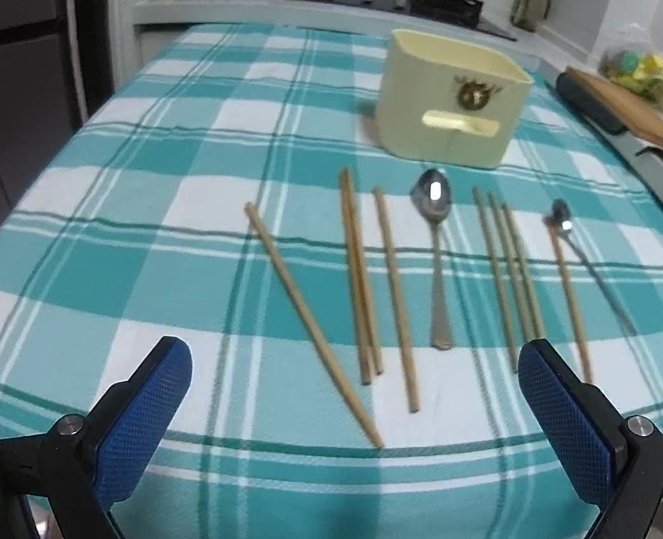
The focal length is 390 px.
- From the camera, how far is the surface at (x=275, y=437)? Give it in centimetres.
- Around 21 cm
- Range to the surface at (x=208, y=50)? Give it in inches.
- Around 25 in
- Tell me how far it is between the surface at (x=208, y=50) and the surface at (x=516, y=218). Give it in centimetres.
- Around 61 cm
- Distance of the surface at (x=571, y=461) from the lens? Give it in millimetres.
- Around 73 mm
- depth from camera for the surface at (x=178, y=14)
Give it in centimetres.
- Around 72 cm
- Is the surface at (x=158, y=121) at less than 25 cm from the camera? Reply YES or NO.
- NO
